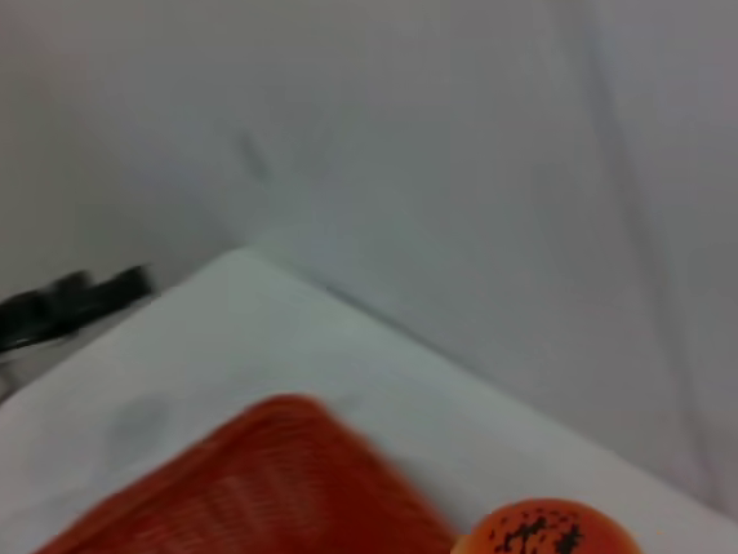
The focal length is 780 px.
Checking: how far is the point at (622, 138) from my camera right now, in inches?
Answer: 11.6
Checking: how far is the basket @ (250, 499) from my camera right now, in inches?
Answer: 19.3
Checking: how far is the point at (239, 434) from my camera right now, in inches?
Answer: 19.4
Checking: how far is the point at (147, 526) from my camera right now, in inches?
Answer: 18.6
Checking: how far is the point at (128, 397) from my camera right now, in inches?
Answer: 28.1
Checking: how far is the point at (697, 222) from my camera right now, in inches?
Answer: 11.5
